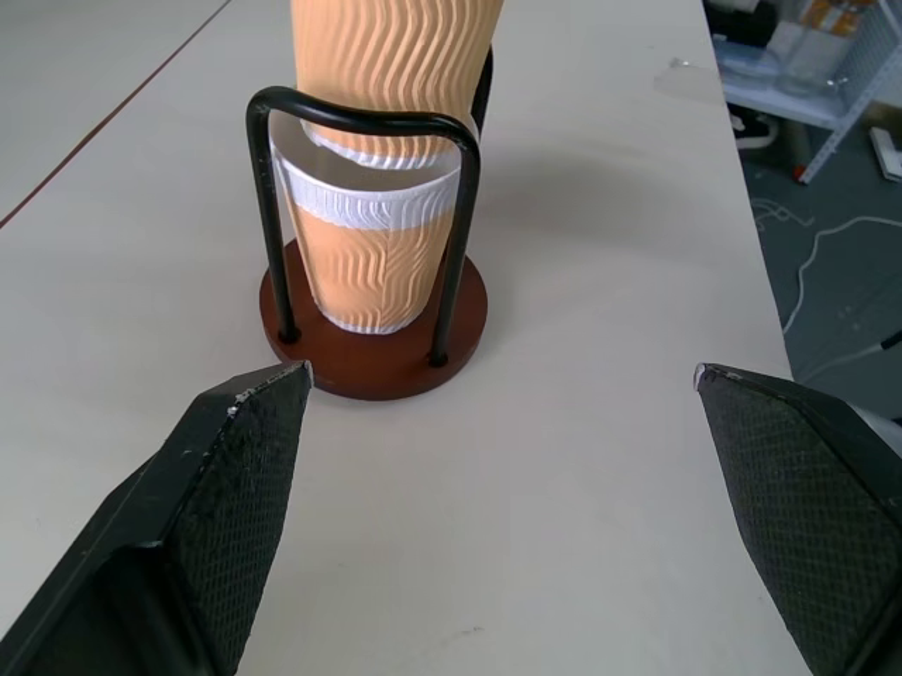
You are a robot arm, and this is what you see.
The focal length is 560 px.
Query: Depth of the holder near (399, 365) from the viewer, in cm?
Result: 23.7 centimeters
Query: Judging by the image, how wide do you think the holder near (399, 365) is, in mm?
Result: 69 millimeters
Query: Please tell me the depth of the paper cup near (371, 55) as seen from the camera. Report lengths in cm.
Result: 14.3 centimeters
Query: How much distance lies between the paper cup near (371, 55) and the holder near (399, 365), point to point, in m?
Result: 0.127 meters
